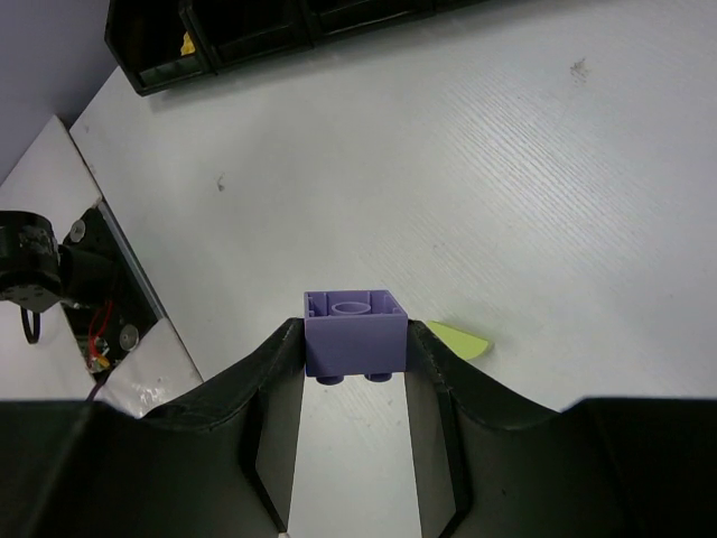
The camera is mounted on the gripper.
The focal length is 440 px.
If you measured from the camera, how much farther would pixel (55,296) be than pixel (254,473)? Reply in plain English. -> It's 0.360 meters farther away.
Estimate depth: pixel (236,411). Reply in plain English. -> About 0.073 meters from the camera.
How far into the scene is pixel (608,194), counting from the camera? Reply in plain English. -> 0.319 meters, roughly.
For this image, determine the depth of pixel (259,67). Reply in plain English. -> 0.485 meters.
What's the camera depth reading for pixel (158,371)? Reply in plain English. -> Roughly 0.470 meters.
